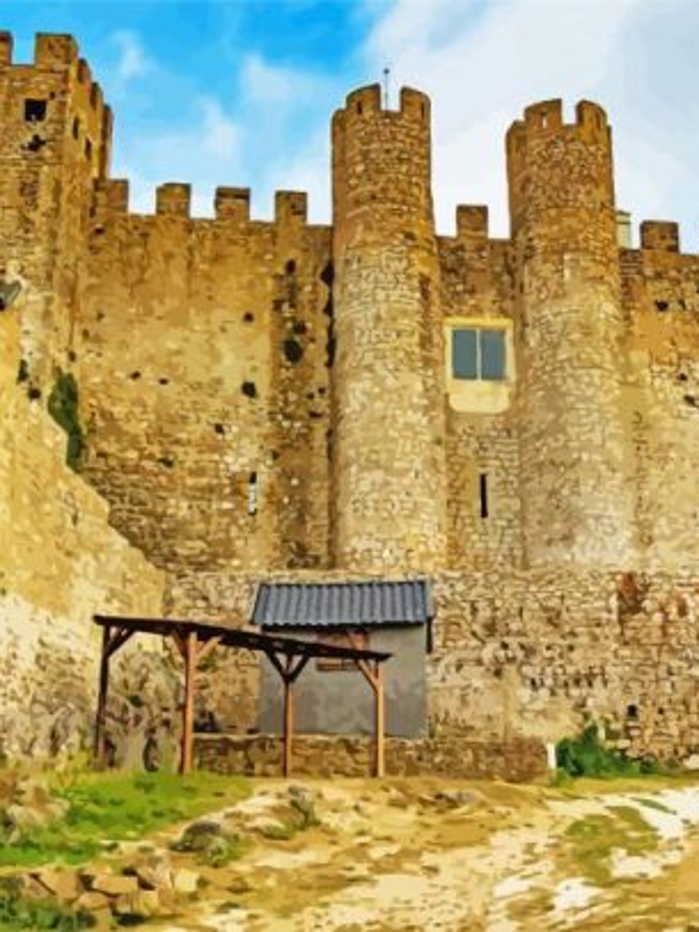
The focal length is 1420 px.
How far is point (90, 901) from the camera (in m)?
12.422
